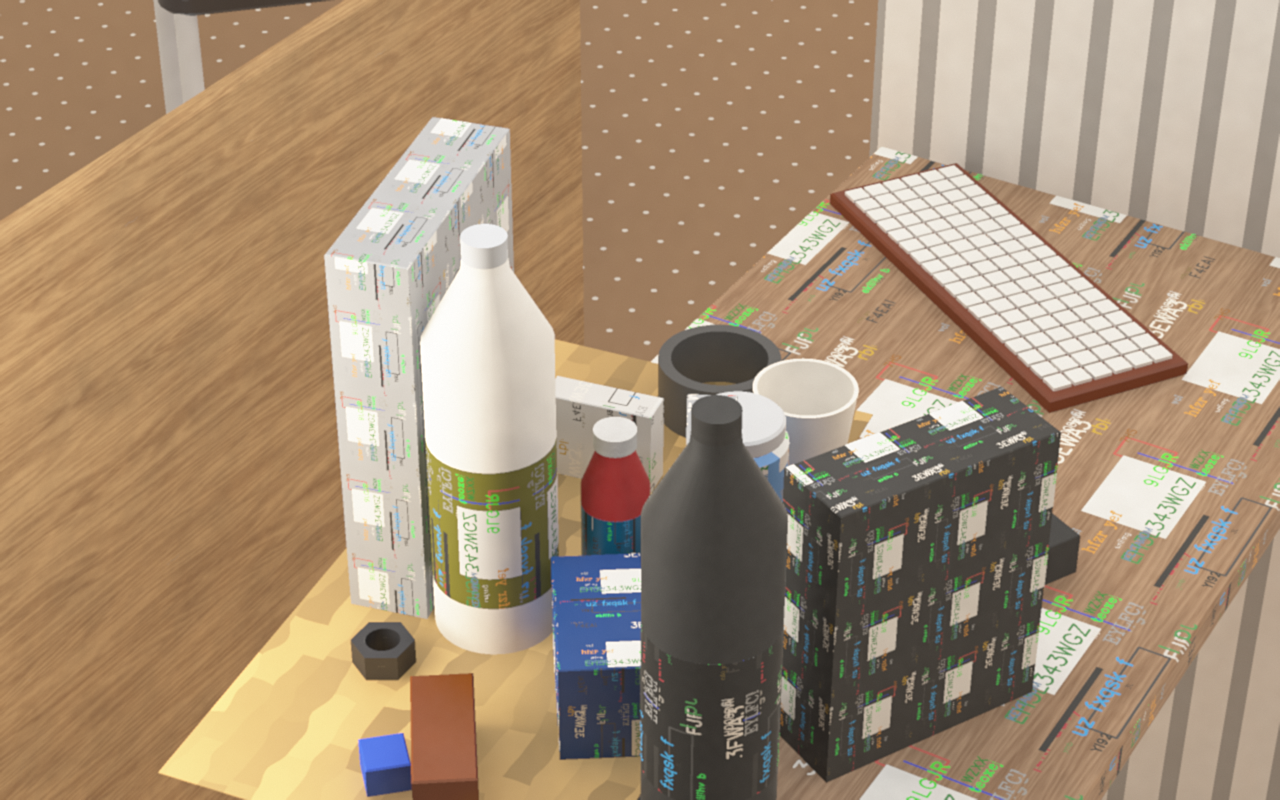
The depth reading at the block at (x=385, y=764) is 1.72 m.
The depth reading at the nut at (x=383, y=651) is 1.81 m.
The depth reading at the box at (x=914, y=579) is 1.68 m.
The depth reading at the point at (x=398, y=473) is 1.81 m.
